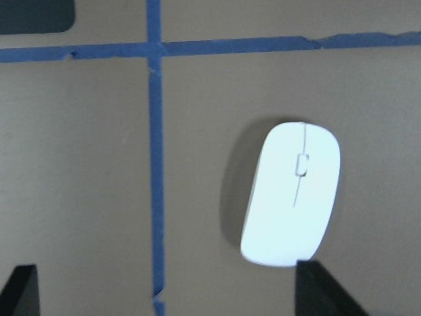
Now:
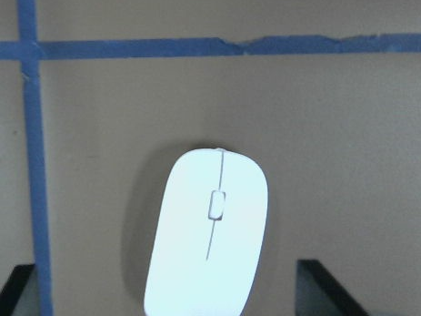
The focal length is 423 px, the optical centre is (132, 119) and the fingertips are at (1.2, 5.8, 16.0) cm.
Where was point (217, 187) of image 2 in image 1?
[302, 151]
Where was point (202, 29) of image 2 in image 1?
[288, 29]
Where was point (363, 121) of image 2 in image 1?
[412, 99]
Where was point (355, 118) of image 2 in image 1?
[406, 97]
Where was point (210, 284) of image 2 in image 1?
[295, 227]
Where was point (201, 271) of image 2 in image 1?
[289, 217]
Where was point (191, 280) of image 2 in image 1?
[281, 225]
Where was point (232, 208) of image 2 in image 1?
[313, 166]
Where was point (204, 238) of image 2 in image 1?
[291, 190]
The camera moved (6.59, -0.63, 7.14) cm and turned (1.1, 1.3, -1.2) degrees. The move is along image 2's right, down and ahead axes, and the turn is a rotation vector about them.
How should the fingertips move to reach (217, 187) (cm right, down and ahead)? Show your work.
In image 1: (302, 151)
Lens distortion: small
Corrected for the turn = (302, 151) rotated by (-1.1, -1.3, 1.2) degrees = (290, 162)
Parallax in x = 290 − 217 = 73 px
Pixels from centre = 290 − 132 = 158 px
Depth = (focal length × move right − pixels from centre × move ahead) / parallax = (423 × 6.59 − 158 × 7.14) / 73 = (2787.57 − 1128.12) / 73 = 1659.45 / 73 = 22.7 cm
Right of the camera = (x − centre x) × depth / focal length = (217 − 132) × 22.7 / 423 = 4.6 cm
Down from the camera = (y − centre y) × depth / focal length = (187 − 119) × 22.7 / 423 = 3.6 cm
From the fingertips = (right, down, depth) − fingertips = (4.6, 3.6, 22.7) − (1.2, 5.8, 16.0) = (3.4, -2.2, 6.7) cm
Between the fingers? no
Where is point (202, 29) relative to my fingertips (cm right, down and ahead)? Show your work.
In image 1: (288, 29)
Lens distortion: small
Corrected for the turn = (288, 29) rotated by (-1.1, -1.3, 1.2) degrees = (278, 41)
Parallax in x = 278 − 202 = 76 px
Pixels from centre = 278 − 132 = 146 px
Depth = (focal length × move right − pixels from centre × move ahead) / parallax = (423 × 6.59 − 146 × 7.14) / 76 = (2787.57 − 1042.44) / 76 = 1745.13 / 76 = 23.0 cm
Right of the camera = (x − centre x) × depth / focal length = (202 − 132) × 23.0 / 423 = 3.8 cm
Down from the camera = (y − centre y) × depth / focal length = (29 − 119) × 23.0 / 423 = -4.9 cm
From the fingertips = (right, down, depth) − fingertips = (3.8, -4.9, 23.0) − (1.2, 5.8, 16.0) = (2.6, -10.7, 7.0) cm
Between the fingers? no
